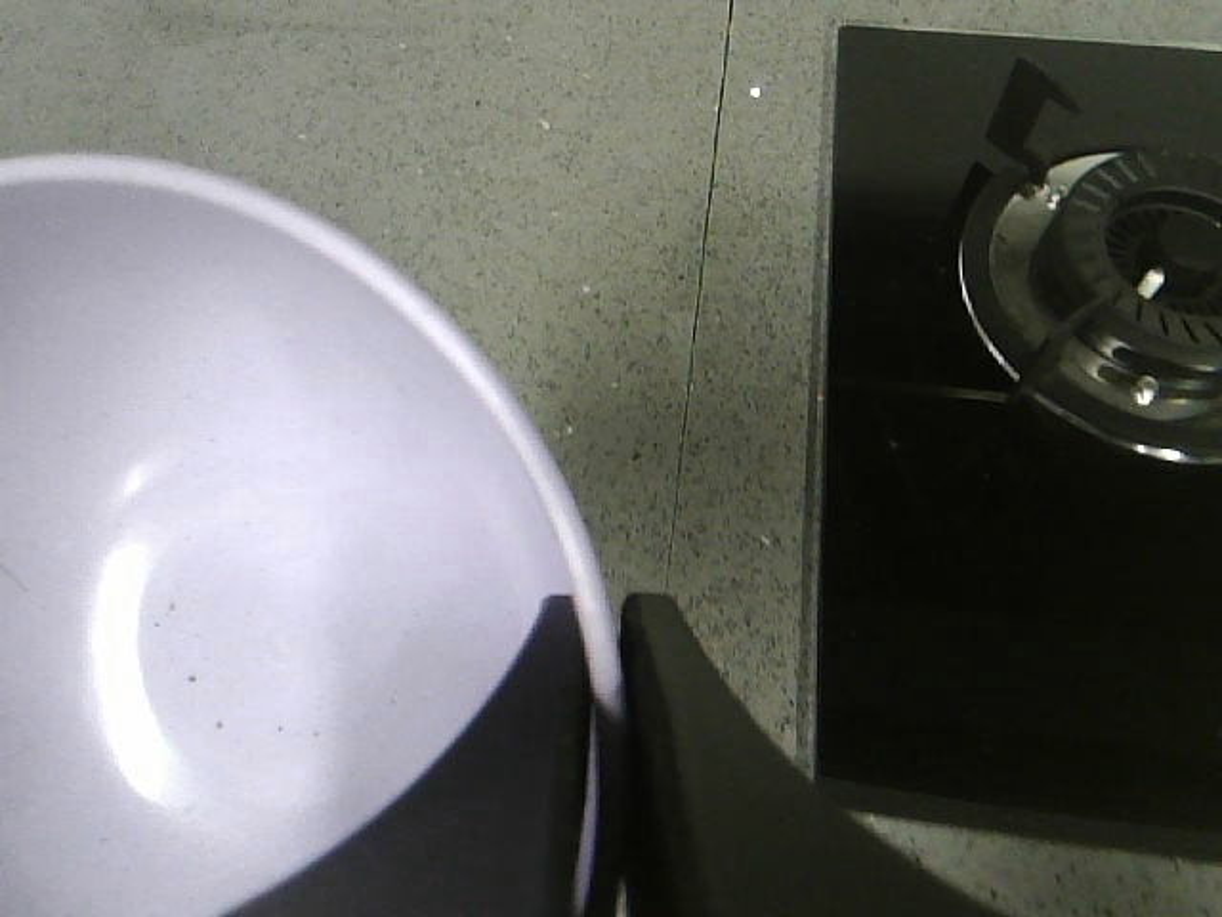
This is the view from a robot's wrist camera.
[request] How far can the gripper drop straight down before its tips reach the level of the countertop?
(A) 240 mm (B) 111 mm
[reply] A
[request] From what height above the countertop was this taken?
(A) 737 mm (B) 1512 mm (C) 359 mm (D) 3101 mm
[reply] C
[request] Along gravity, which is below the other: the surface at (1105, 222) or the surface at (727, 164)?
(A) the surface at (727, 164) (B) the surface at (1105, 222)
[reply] A
